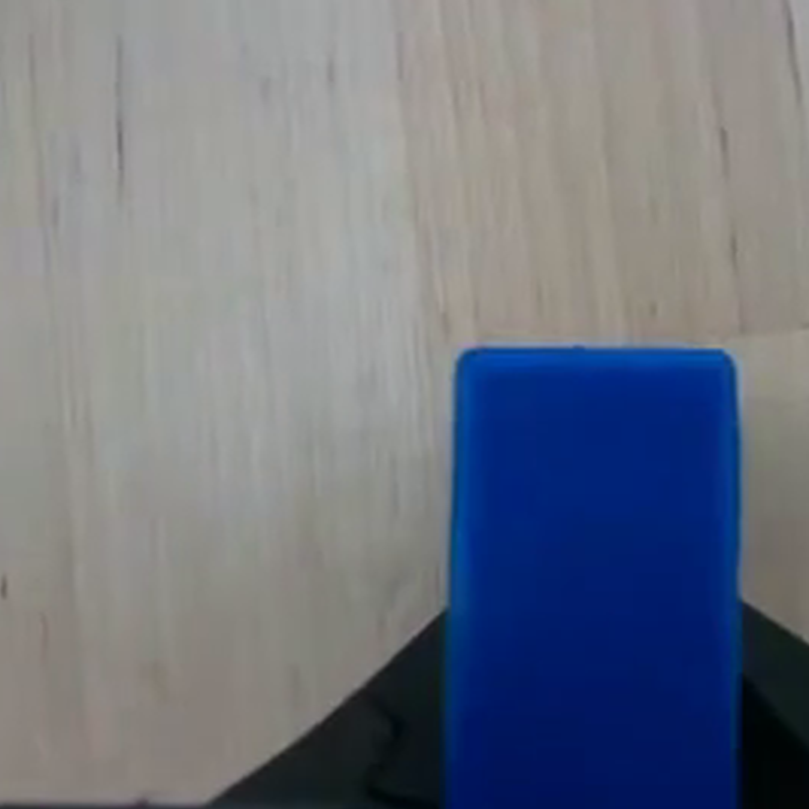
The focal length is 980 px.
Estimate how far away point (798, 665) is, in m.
0.081
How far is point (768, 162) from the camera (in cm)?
11.4
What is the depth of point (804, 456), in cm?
11.2
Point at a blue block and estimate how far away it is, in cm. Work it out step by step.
Location: (592, 604)
Endpoints: (451, 659), (742, 662)
Size in pixels = √((742 - 451)² + (662 - 659)²) = 291 px
Real size ≈ 2.0 cm
Distance from the camera = focal length · real size / size in pixels = 980 · 2.0 / 291 = 6.7 cm
